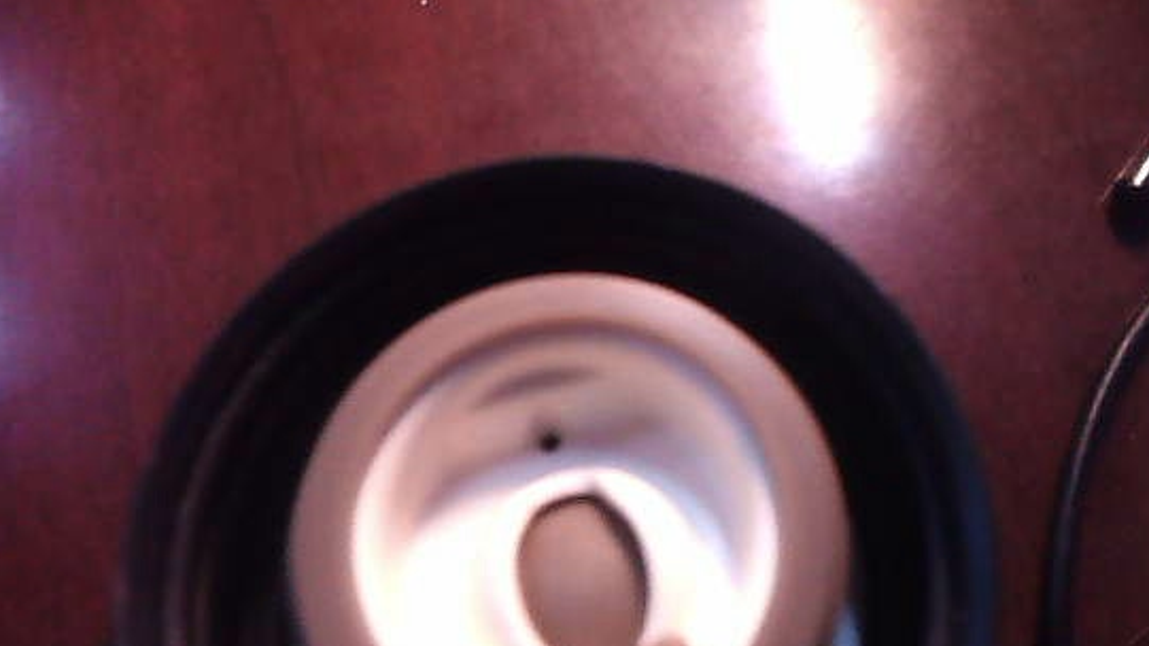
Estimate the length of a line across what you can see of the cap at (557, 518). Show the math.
Physical size ~ 4.0 cm
Opposite edges: (294, 518), (844, 518)
Size in pixels = 844 - 294 = 550 px
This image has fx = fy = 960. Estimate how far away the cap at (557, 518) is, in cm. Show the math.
Distance = focal length * physical size / size in pixels = 960 * 4.0 / 550 = 7.0 cm
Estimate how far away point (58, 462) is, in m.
0.187
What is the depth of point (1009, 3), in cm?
22.3
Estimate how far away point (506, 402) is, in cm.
7.6
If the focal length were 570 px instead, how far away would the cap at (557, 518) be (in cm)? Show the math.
Distance = focal length * physical size / size in pixels = 570 * 4.0 / 550 = 4.1 cm
